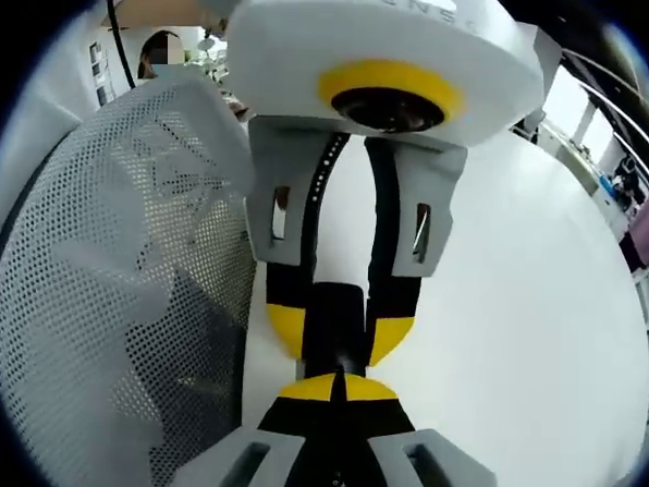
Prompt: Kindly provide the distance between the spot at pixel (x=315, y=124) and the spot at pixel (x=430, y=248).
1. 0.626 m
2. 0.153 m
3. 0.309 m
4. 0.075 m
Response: 4. 0.075 m

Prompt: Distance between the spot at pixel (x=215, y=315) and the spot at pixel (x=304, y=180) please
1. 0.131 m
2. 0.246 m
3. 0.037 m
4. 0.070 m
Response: 1. 0.131 m

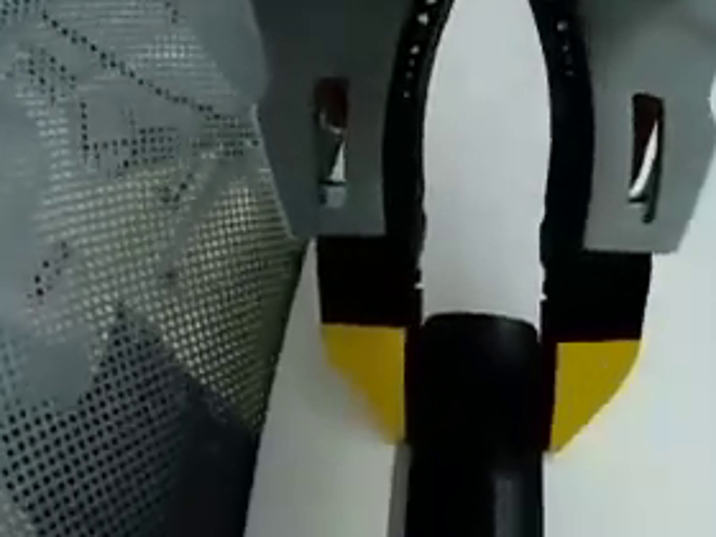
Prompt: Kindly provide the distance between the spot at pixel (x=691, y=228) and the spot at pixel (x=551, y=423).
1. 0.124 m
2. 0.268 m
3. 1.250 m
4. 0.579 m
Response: 1. 0.124 m

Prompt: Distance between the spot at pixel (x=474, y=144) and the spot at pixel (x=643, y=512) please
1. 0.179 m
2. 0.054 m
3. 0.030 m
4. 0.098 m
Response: 1. 0.179 m

